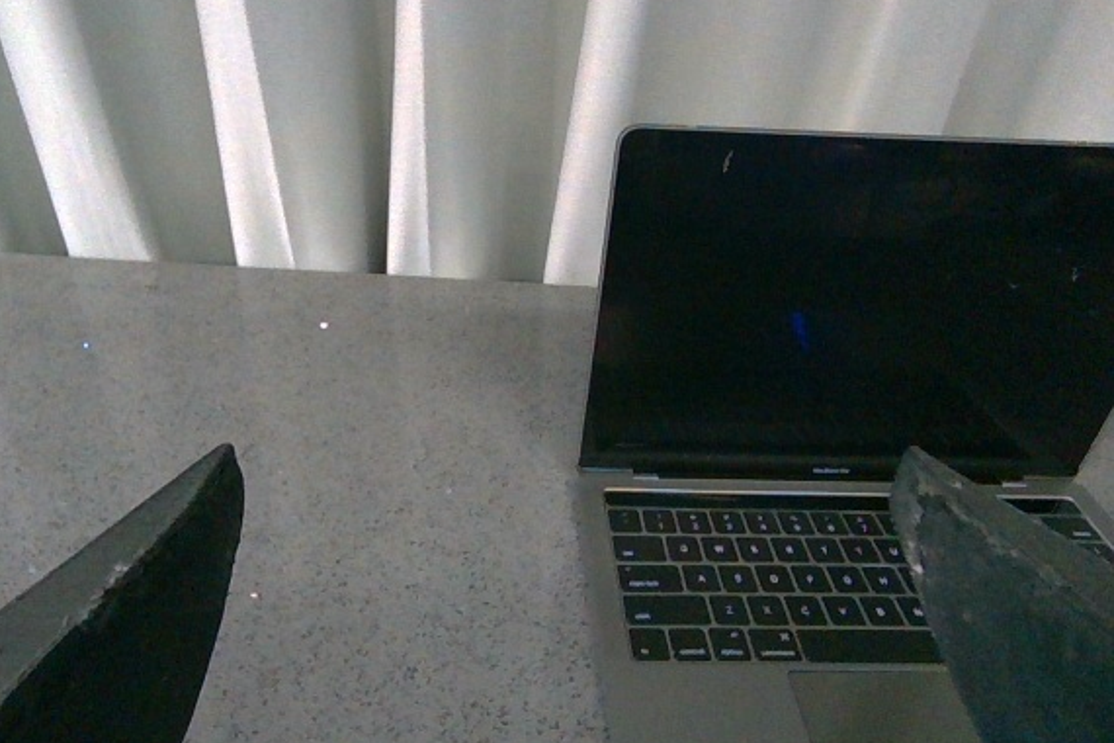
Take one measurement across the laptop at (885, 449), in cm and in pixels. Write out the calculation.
Physical size ≈ 30.1 cm
Edge pixels: (583, 445), (1088, 452)
Size in pixels = √((1088 − 583)² + (452 − 445)²) = 505 px
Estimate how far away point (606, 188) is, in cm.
58.7
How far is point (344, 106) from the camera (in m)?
0.582
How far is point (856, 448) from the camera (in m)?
0.448
